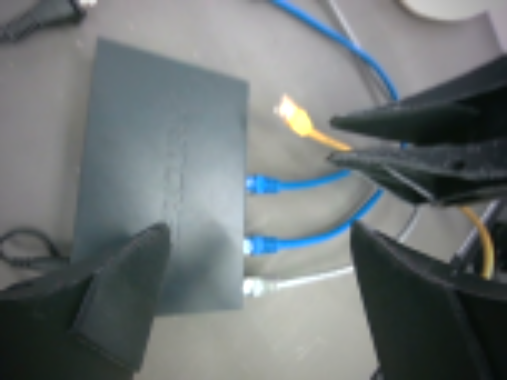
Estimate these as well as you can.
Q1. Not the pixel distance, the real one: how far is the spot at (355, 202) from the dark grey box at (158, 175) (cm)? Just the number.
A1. 19.1

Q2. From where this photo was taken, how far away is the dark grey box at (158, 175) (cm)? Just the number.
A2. 18.3

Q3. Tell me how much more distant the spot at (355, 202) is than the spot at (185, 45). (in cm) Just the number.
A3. 6.6

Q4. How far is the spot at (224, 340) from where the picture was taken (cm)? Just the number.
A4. 21.7

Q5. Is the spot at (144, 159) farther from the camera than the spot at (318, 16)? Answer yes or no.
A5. no

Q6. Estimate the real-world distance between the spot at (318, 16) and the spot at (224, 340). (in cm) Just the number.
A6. 30.2

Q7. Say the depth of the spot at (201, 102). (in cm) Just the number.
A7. 20.3

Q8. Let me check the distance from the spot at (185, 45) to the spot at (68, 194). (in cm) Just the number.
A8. 13.5

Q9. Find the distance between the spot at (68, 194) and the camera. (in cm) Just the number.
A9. 18.2

